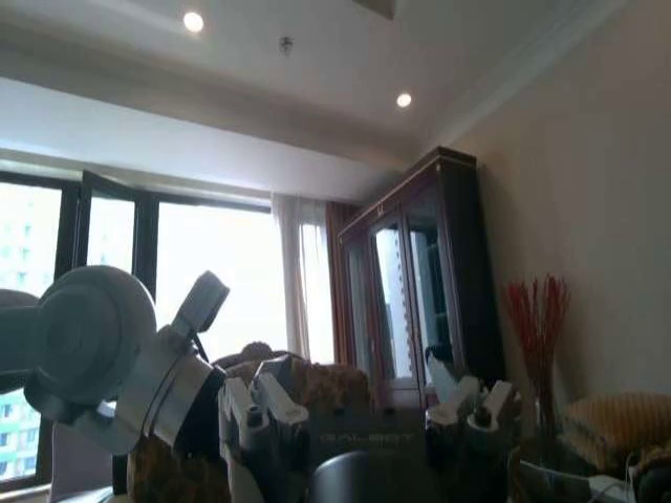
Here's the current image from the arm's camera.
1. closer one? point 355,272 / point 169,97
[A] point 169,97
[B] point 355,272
A
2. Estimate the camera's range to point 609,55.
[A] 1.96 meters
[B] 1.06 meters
A
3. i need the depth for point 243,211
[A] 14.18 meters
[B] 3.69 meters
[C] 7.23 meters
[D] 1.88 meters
B
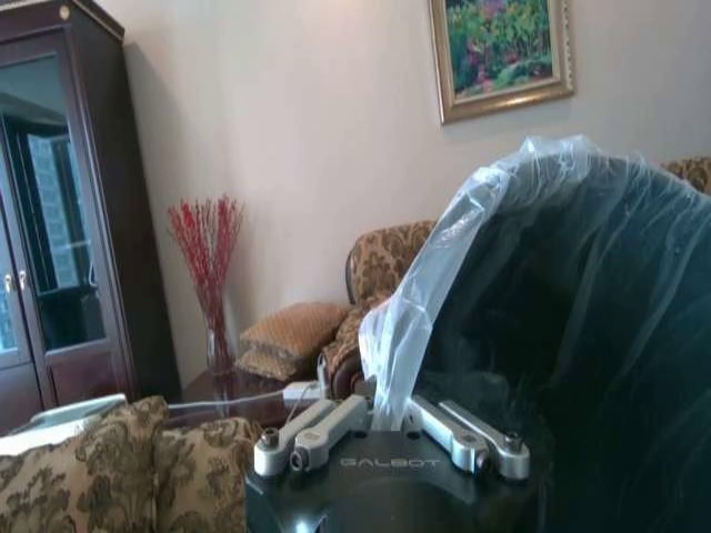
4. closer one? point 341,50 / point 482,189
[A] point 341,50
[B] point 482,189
B
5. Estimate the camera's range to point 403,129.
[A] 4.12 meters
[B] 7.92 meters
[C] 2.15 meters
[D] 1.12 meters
C
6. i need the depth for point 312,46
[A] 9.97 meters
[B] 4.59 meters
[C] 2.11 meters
C
